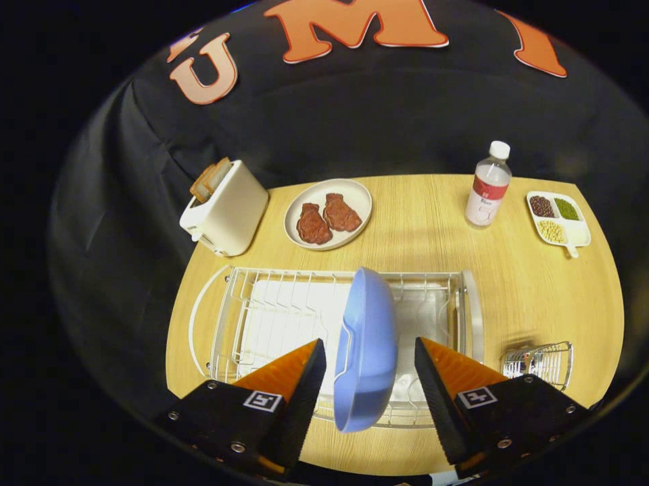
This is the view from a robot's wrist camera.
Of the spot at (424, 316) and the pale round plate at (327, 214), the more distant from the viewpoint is the pale round plate at (327, 214).
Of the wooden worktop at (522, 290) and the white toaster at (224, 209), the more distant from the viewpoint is the white toaster.
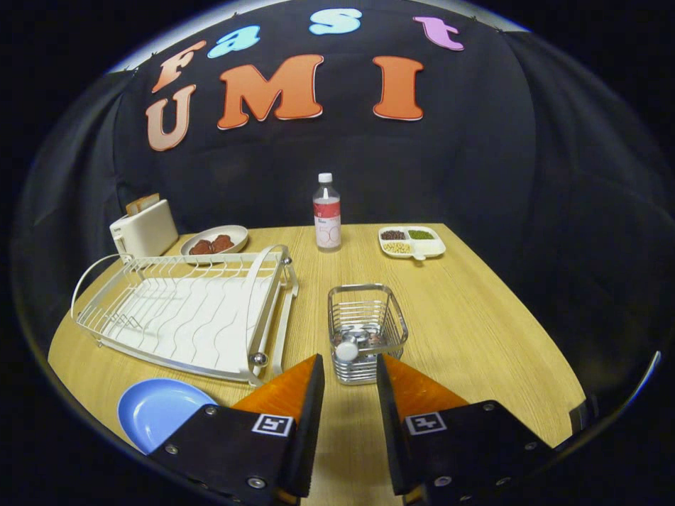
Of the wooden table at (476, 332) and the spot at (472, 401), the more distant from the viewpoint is the wooden table at (476, 332).
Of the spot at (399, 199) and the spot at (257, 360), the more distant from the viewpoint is the spot at (399, 199).
